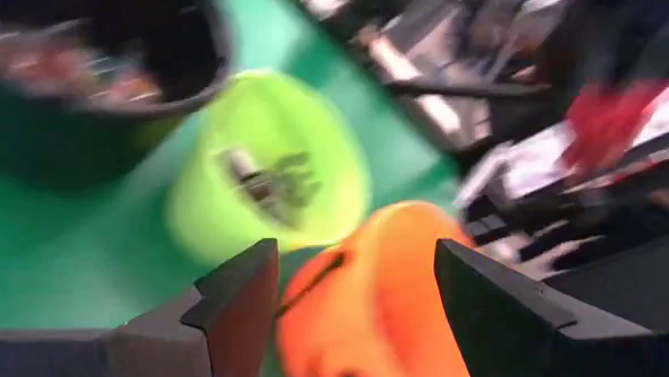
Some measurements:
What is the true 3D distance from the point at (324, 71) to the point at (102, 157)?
414 mm
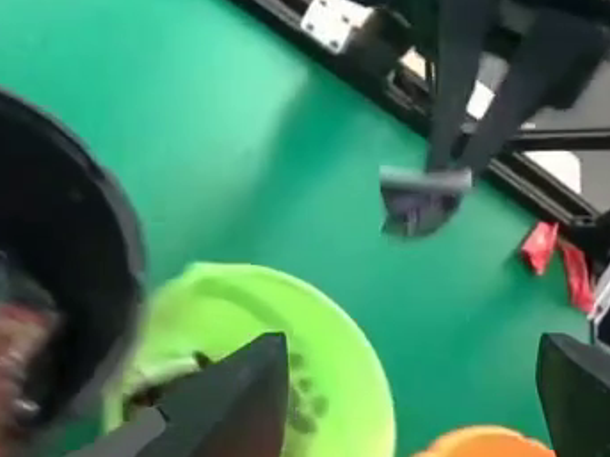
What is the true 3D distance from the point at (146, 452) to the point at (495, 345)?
532 mm
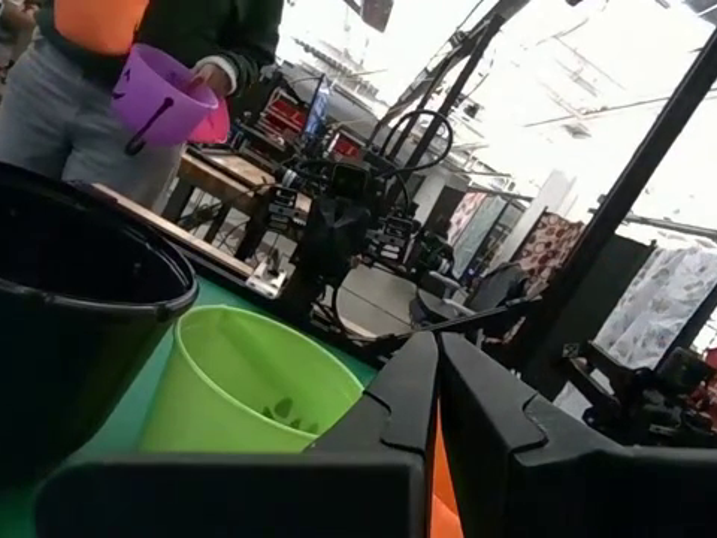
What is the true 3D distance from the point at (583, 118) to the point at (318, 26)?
2808 mm
